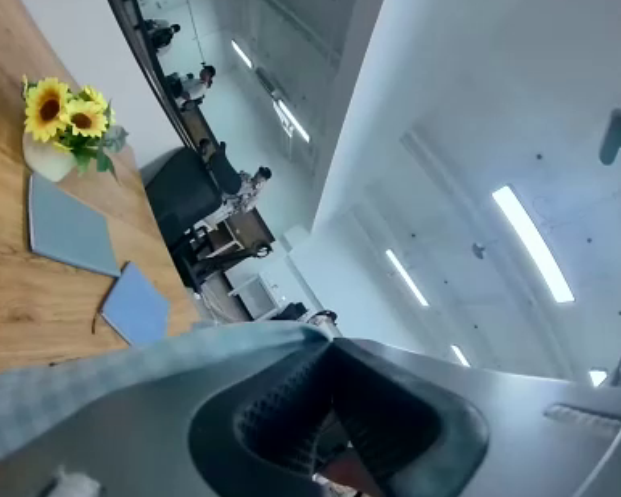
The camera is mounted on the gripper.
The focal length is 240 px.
When you look at this picture and think about how far things are from the camera, which would you say is nearer, pixel 308,140 or pixel 415,110? Tell me briefly.
=> Pixel 415,110 is closer.
When you look at this picture and think about how far things are from the camera, which would you say is nearer, pixel 287,280 or pixel 515,71? Tell me briefly.
=> Pixel 515,71 is closer.
When you look at this picture and think about how far things are from the camera, which would you say is nearer, pixel 385,21 or pixel 472,23? Tell me briefly.
=> Pixel 385,21 is closer.
What's the depth of pixel 343,177 in this frame? Use metres. Roughly is fine. Tell me briefly.
=> It's 3.1 meters away.
How far apart are pixel 343,177 and pixel 287,280 in real space, point to point? Use metres. Roughly is fine. Tell me briefly.
=> Roughly 2.5 meters.
What's the spatial distance between pixel 472,23 and pixel 385,21? Use metres. Roughly is fine. Tell me briefly.
=> Looks like 1.1 meters.
